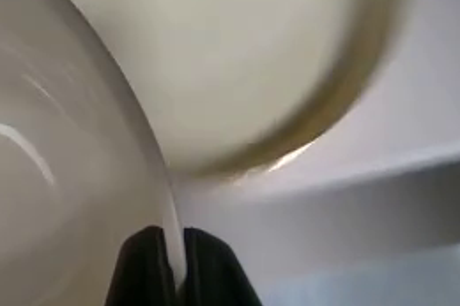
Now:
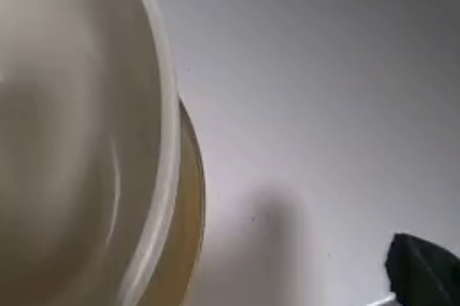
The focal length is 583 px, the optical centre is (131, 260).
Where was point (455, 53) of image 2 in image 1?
out of view
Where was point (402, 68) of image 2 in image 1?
out of view
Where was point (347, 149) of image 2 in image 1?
out of view
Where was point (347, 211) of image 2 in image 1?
out of view
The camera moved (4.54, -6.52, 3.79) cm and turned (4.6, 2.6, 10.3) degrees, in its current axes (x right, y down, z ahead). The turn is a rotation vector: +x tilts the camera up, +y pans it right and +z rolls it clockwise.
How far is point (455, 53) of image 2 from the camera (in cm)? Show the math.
In image 1: out of view, so can't triangulate
Depth ≈ 18.1 cm
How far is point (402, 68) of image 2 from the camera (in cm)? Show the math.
In image 1: out of view, so can't triangulate
Depth ≈ 18.6 cm
